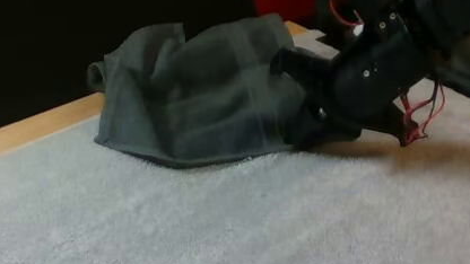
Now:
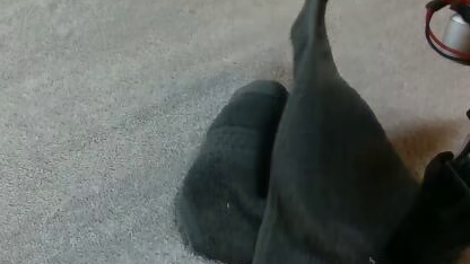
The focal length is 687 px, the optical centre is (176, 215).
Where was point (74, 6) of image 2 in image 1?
[156, 205]
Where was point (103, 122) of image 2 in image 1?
out of view
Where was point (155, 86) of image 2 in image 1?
out of view
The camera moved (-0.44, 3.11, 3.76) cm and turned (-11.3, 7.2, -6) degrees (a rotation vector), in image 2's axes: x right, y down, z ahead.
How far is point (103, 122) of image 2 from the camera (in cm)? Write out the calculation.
Match in image 1: out of view, so can't triangulate
Estimated depth: about 45.3 cm
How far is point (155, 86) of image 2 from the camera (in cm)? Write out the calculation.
Match in image 1: out of view, so can't triangulate
Estimated depth: about 47.8 cm
